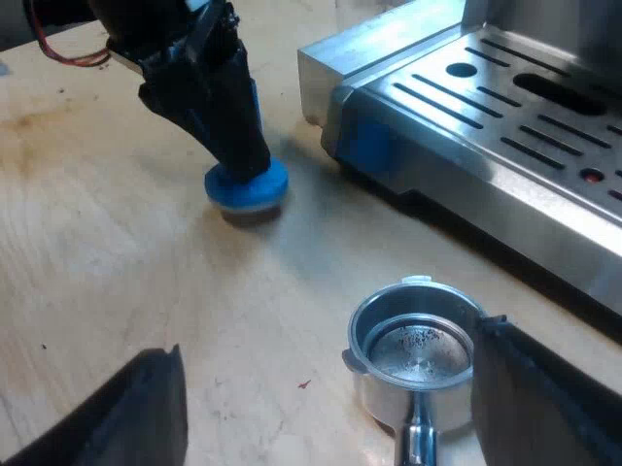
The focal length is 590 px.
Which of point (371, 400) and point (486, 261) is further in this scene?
point (486, 261)

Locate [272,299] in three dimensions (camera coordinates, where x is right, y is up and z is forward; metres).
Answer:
(-0.025, -0.030, 0.315)

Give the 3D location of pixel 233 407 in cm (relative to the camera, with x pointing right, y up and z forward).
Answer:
(-3.9, -7.4, 26.9)

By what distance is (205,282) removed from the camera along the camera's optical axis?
12.87 inches

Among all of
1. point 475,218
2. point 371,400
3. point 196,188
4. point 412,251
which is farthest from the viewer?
point 196,188

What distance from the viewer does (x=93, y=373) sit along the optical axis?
28.7 cm

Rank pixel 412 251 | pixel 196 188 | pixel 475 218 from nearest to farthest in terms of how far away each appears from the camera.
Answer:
1. pixel 475 218
2. pixel 412 251
3. pixel 196 188

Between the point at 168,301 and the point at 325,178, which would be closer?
the point at 168,301

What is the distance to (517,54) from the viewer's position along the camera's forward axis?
14.70 inches

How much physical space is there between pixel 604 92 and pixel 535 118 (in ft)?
0.167

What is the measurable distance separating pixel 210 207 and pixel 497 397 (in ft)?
0.954

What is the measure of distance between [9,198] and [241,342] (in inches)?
8.08

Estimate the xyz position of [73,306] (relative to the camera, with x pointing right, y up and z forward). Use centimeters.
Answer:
(-13.1, -3.3, 31.9)

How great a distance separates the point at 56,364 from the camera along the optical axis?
0.292 m

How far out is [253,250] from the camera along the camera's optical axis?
34.2cm

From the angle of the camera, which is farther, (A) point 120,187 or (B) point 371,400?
(A) point 120,187

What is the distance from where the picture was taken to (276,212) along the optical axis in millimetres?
367

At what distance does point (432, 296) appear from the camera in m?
0.263

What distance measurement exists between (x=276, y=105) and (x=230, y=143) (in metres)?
0.152

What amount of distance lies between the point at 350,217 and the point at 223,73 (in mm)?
118

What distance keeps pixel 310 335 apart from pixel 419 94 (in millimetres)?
155

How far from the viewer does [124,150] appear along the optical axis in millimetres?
424

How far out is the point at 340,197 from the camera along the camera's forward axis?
1.225ft
